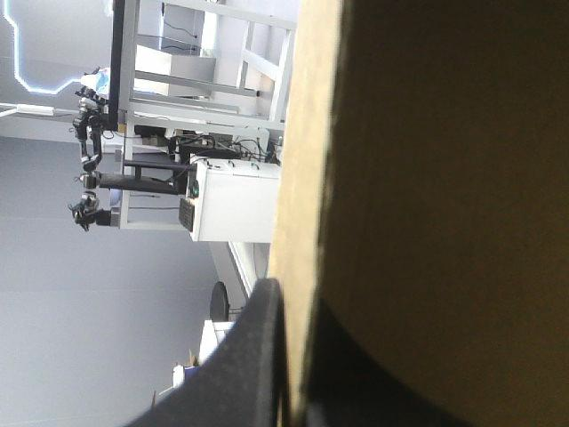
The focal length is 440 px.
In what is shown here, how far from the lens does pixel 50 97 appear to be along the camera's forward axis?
406.4 cm

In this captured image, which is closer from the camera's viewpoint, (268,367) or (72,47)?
(268,367)

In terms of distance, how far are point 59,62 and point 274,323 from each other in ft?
14.89

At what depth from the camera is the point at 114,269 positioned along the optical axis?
3.28m

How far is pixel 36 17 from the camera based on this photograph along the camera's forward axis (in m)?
3.84

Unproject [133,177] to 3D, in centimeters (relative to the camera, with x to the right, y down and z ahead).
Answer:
(-86.7, -8.3, 260.7)

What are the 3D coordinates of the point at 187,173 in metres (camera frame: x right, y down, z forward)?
(-0.577, -0.114, 2.717)

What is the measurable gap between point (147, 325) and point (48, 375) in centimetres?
62.7

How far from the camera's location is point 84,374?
8.179 ft

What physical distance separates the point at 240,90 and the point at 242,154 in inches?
27.32

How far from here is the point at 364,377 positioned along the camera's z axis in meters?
0.07

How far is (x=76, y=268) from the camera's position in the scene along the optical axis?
3.19 m

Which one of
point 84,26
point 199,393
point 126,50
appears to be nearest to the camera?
point 199,393

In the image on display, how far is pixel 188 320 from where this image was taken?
3027 mm

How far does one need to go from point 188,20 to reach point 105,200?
2371 mm

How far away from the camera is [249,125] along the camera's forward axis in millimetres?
2975

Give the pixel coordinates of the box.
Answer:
[428, 178]

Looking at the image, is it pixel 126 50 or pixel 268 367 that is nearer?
pixel 268 367
